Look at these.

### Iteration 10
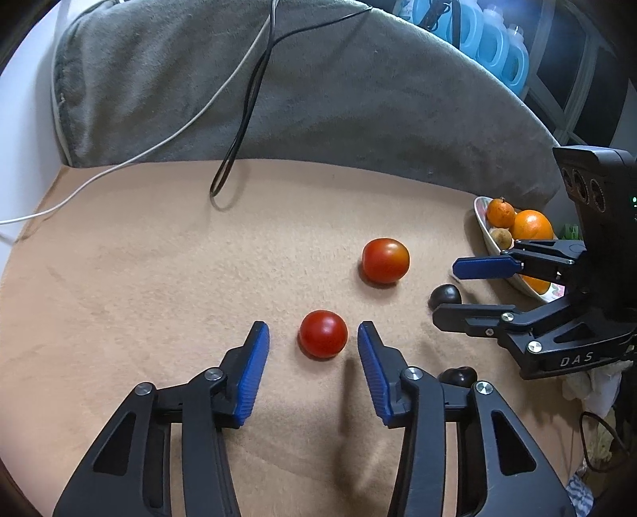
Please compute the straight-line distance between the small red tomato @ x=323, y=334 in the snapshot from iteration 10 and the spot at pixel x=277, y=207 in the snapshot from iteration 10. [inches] 4.5 in
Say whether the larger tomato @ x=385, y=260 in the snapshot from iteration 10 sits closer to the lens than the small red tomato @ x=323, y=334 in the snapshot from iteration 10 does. No

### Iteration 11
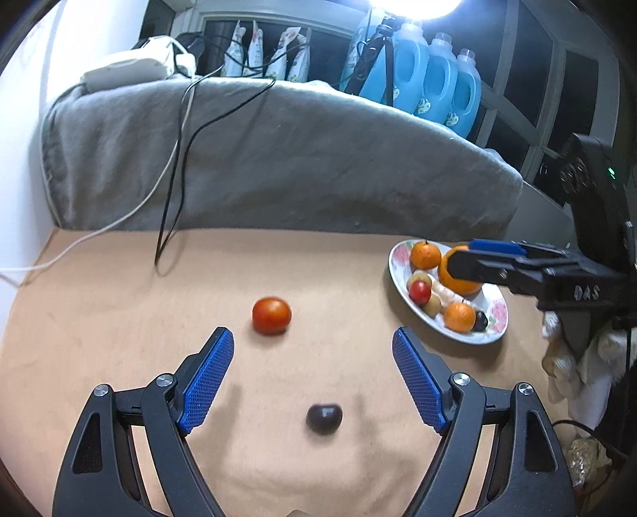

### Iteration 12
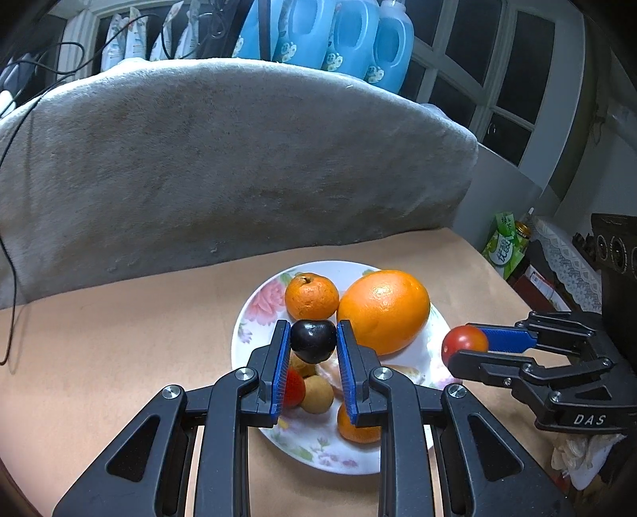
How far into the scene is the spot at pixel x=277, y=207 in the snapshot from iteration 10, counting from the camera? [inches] 7.5 in
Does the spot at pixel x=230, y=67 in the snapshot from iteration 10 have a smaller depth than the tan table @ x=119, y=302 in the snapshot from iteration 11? Yes
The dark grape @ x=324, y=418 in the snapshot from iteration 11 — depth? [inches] 5.5 in
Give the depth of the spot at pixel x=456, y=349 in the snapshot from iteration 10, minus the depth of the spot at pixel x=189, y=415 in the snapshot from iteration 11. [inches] 3.2 in
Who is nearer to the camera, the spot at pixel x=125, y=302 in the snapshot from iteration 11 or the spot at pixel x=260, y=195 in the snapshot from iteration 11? The spot at pixel x=125, y=302 in the snapshot from iteration 11
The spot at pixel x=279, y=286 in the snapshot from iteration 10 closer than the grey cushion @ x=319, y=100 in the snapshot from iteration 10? Yes
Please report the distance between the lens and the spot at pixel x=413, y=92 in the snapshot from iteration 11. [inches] 17.3 in
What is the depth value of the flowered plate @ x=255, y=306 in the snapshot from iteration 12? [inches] 7.0 in
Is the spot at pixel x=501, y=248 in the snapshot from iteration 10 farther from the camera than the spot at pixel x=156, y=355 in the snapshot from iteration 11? Yes
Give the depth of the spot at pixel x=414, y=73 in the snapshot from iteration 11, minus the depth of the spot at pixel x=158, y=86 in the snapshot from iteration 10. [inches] 10.3 in
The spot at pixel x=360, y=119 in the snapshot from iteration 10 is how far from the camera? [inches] 8.6 in
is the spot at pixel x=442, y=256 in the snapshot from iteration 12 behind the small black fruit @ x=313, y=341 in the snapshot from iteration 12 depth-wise Yes
